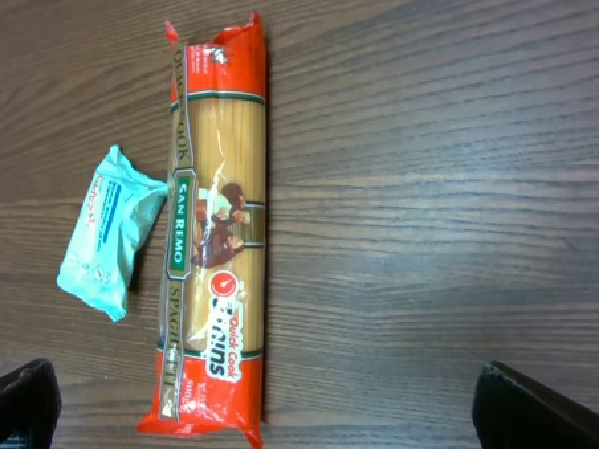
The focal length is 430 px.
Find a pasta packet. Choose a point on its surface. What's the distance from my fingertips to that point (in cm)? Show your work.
Where the fingertips would meet: pixel (262, 383), depth: about 9.5 cm
Pasta packet: pixel (207, 399), depth: about 29.3 cm
Forward = object depth - fingertip depth = 29.3 - 9.5 = 19.8 cm
Right of the fingertips: about -3.8 cm
Down from the fingertips: about 8.4 cm
Total distance = sqrt(forward^2 + right^2 + down^2) = sqrt(19.8^2 + (-3.8)^2 + 8.4^2) = 21.8 cm
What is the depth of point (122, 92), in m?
0.391
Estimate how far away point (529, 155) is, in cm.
26.0
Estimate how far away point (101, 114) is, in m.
0.399
